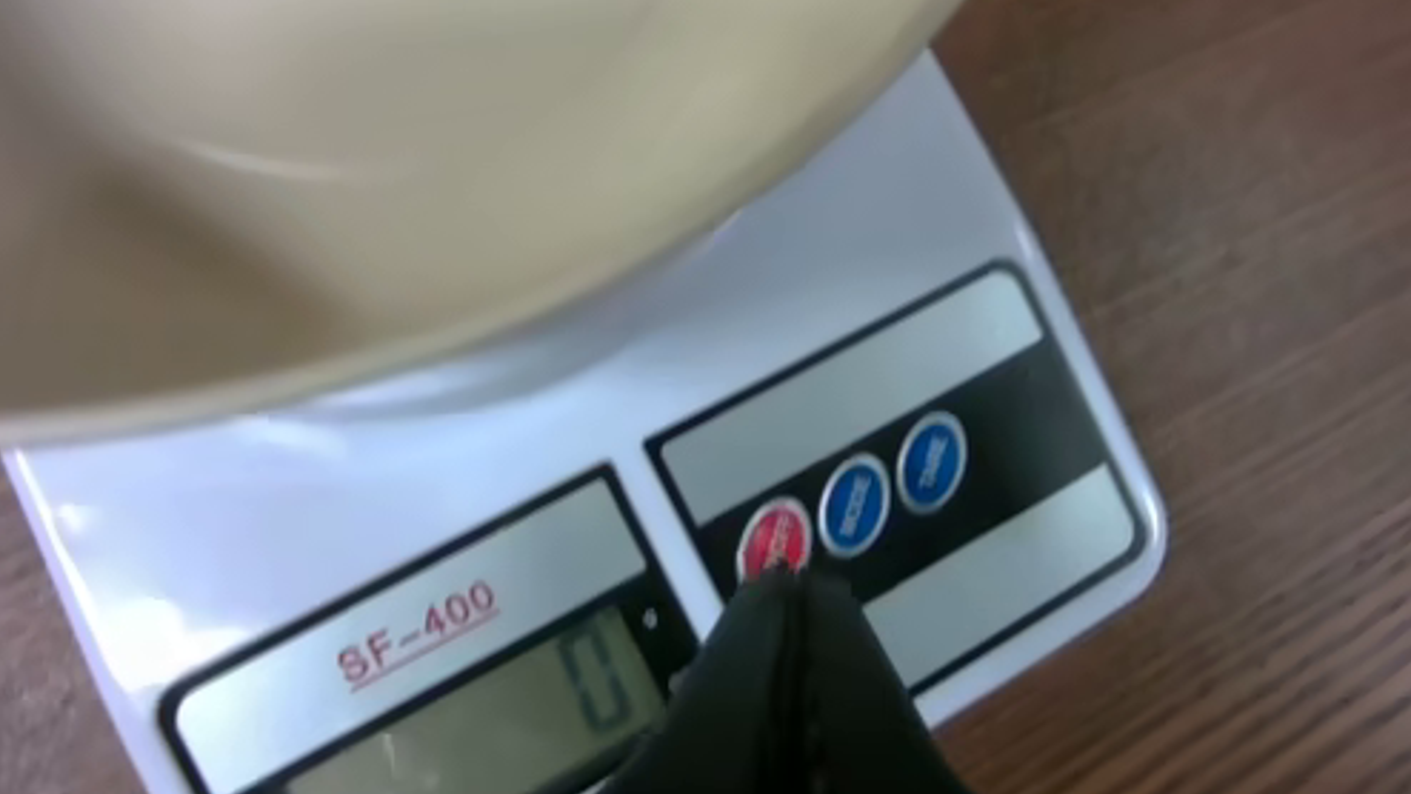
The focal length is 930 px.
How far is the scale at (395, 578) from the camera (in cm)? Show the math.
Physical size ≈ 15.1 cm
Opposite edges: (123, 739), (1075, 327)
Apparent size = √((1075 - 123)² + (739 - 327)²) = 1037 px
Depth = focal length · physical size / apparent size = 930 · 15.1 / 1037 = 13.5 cm
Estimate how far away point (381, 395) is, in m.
0.133
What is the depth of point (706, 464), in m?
0.141
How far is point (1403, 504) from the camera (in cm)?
18.1
